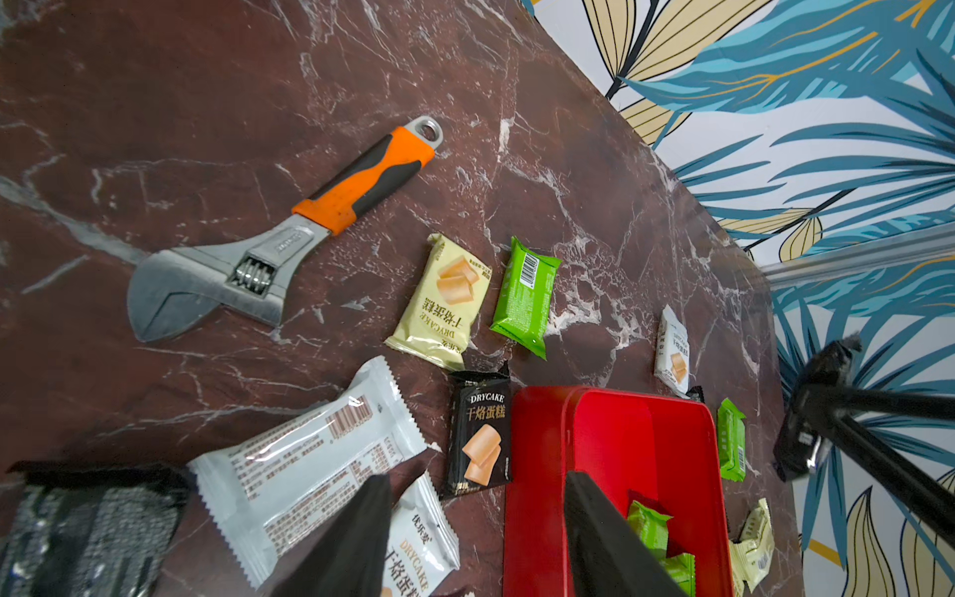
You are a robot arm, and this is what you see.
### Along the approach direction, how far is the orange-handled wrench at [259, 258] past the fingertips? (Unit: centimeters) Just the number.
9.3

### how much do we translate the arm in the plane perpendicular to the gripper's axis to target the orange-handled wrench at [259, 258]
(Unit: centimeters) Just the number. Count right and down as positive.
-10.7, -2.9

